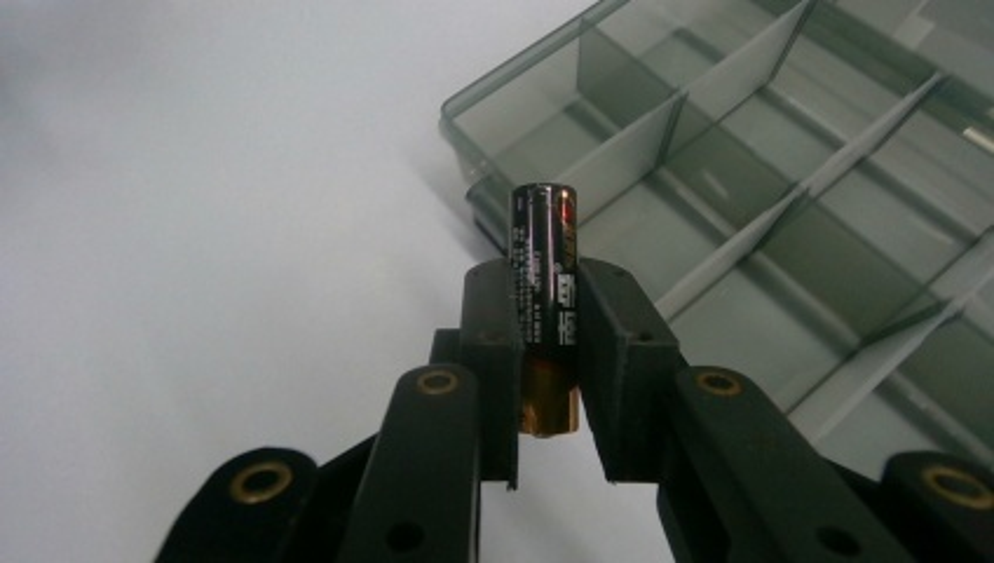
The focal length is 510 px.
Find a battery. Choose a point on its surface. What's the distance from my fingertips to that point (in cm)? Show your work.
Where the fingertips would meet: pixel (536, 310), depth: about 11.2 cm
Battery: pixel (542, 202), depth: about 10.5 cm
Ahead = object depth - fingertip depth = 10.5 - 11.2 = -0.7 cm
Right of the fingertips: about 0.1 cm
Down from the fingertips: about -2.3 cm
Distance = sqrt(ahead^2 + right^2 + down^2) = sqrt((-0.7)^2 + 0.1^2 + (-2.3)^2) = 2.4 cm
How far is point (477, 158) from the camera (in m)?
0.167
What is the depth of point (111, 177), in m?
0.229
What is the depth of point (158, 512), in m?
0.171
